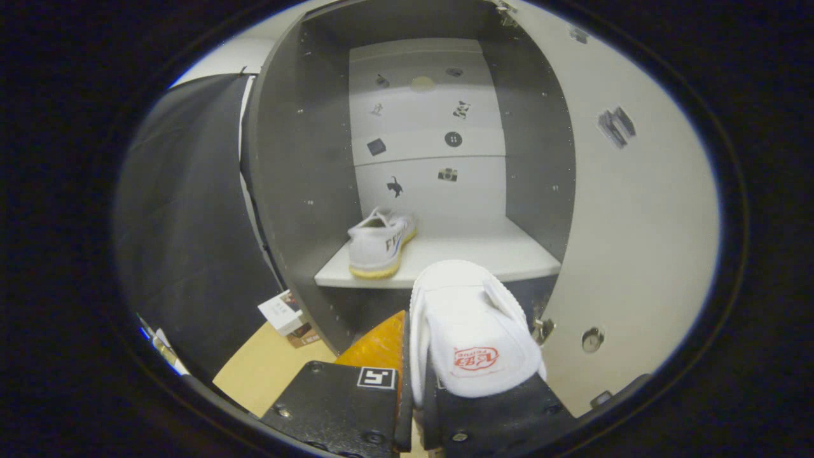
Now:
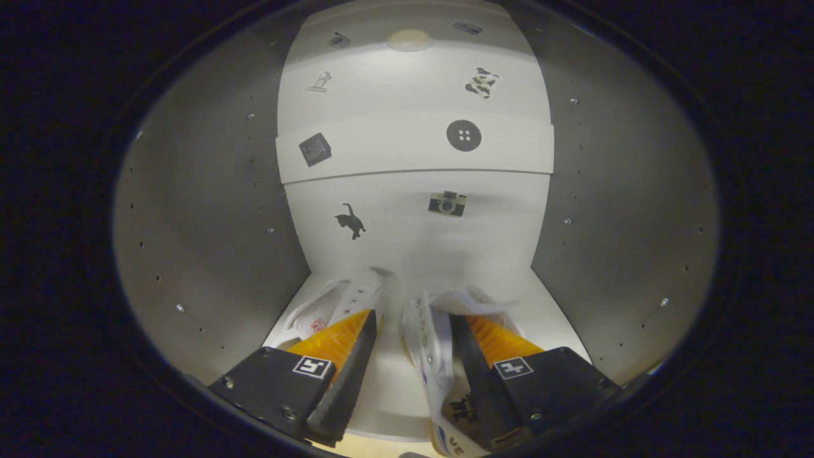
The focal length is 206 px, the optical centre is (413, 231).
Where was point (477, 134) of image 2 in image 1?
[460, 138]
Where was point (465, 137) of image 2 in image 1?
[454, 140]
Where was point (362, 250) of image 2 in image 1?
[401, 203]
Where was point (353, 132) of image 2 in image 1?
[398, 139]
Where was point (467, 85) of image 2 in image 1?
[453, 112]
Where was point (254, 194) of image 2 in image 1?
[344, 166]
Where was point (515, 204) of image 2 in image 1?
[486, 174]
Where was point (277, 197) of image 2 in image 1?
[352, 172]
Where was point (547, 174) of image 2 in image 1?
[503, 156]
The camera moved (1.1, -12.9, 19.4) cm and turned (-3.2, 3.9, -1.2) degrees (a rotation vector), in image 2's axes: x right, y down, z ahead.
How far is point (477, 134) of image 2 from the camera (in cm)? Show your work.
Match in image 1: (460, 138)
Lens distortion: too large to triangulate
Depth by eye ≈ 19.1 cm
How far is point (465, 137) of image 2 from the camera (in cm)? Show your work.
Match in image 1: (454, 140)
Lens distortion: too large to triangulate
Depth by eye ≈ 19.4 cm
